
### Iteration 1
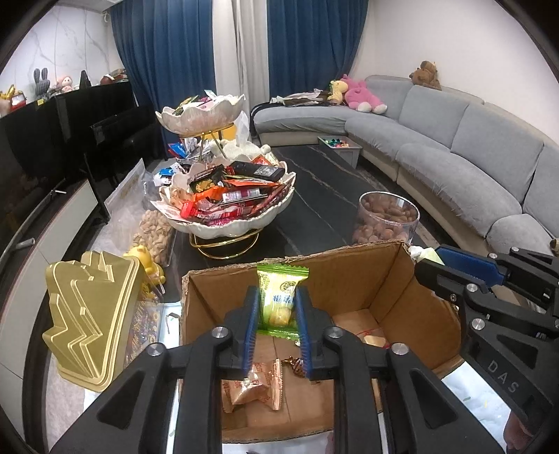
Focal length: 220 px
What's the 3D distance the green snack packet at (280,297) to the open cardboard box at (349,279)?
About 14.3 cm

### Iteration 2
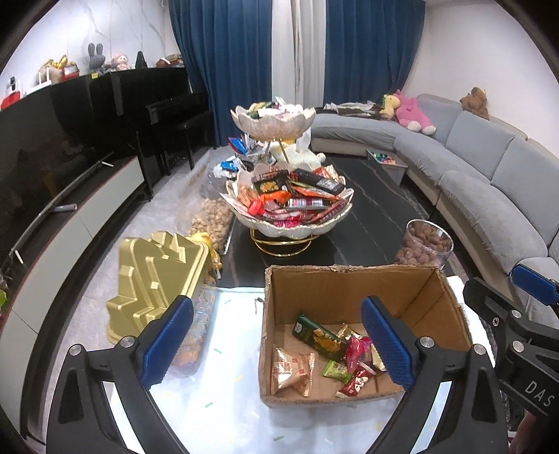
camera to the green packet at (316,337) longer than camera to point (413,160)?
No
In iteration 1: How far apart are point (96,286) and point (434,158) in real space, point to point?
About 125.1 cm
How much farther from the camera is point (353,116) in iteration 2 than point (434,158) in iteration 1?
83.8 cm
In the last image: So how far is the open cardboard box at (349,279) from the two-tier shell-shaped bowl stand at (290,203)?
About 20.8 cm
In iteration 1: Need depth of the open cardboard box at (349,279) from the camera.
About 23.0 cm
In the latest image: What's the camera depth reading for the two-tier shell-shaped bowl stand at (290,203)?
About 40.6 cm
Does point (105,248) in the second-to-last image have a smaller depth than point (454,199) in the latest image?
No
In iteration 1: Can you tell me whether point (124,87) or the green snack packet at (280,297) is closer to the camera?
The green snack packet at (280,297)
